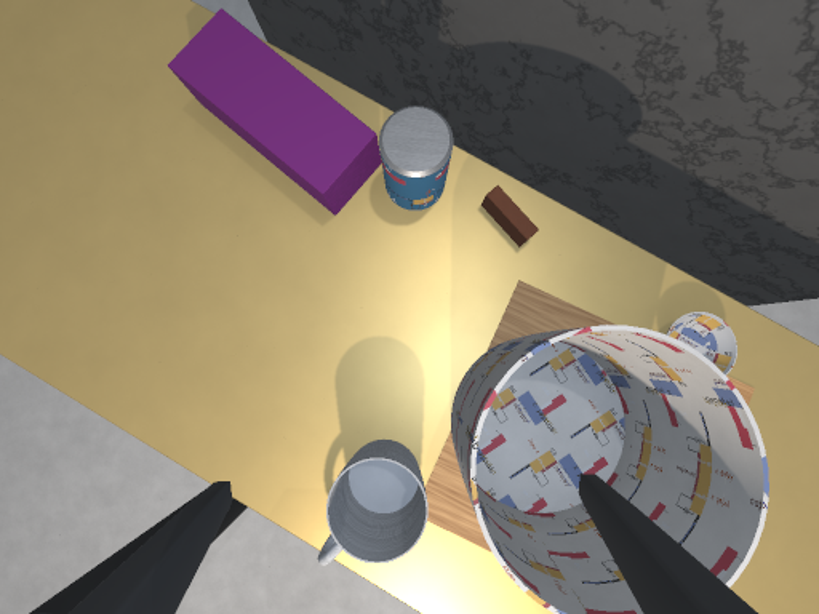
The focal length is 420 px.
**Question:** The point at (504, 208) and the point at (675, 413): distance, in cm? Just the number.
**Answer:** 26.9

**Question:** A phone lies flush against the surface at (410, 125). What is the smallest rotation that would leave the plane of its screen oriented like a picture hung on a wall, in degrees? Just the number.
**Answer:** 90

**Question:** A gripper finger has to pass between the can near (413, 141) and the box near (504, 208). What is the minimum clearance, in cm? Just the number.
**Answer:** 4.9

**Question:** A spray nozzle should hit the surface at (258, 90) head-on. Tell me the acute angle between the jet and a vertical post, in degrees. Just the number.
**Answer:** 0

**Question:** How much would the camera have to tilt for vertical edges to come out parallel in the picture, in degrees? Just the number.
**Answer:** 85

